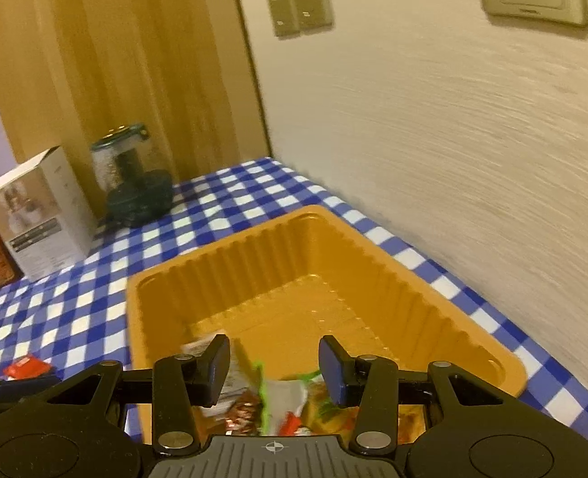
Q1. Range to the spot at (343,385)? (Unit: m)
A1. 0.093 m

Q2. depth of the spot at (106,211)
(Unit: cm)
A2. 61.4 cm

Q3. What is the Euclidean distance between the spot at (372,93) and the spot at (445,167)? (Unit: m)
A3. 0.123 m

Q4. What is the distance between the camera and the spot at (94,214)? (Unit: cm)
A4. 59.5 cm

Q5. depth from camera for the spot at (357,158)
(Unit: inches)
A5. 17.1 in

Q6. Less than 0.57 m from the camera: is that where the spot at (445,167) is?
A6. yes

